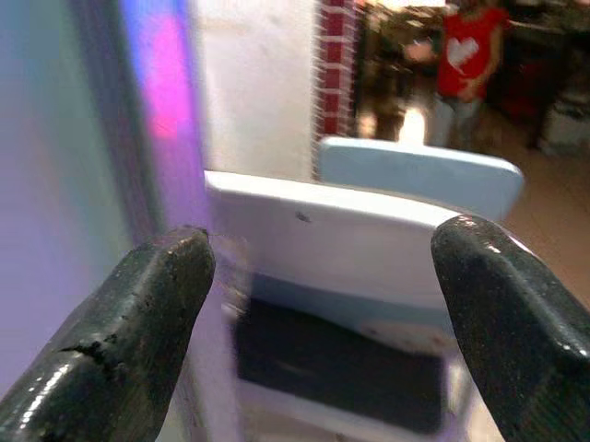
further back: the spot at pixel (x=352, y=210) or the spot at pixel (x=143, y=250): The spot at pixel (x=352, y=210)
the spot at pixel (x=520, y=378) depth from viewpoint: 7 centimeters
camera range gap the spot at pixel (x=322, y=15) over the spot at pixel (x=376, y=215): 44 centimeters
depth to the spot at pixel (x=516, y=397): 7 centimeters
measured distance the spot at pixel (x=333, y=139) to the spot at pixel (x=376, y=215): 47 centimeters
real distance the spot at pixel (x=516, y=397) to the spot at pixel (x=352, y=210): 23 centimeters
